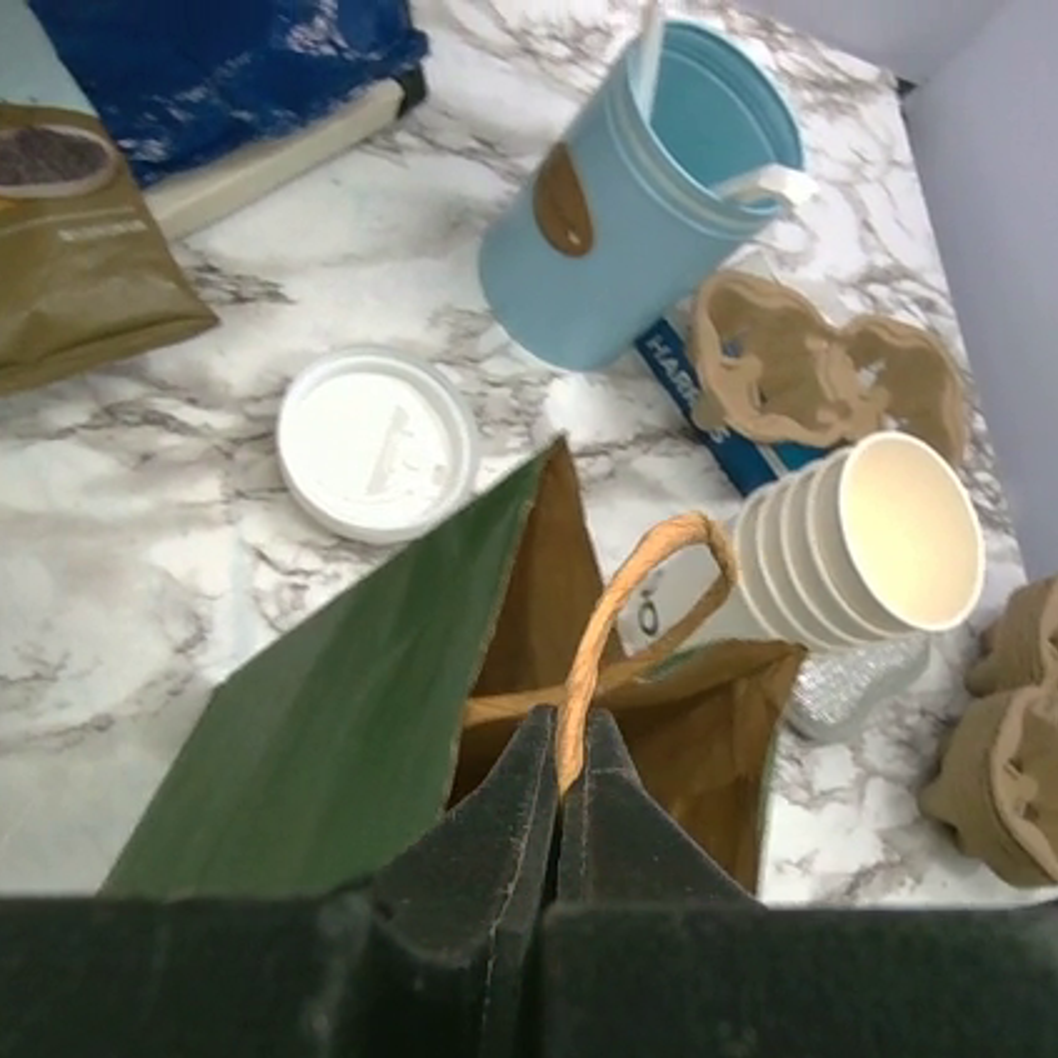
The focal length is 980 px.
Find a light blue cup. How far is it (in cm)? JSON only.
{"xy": [571, 286], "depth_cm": 50.6}
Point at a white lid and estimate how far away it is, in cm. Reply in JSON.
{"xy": [376, 436], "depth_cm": 46.5}
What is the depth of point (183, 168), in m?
0.42
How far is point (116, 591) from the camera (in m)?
0.40
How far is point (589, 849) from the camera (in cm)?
9.1
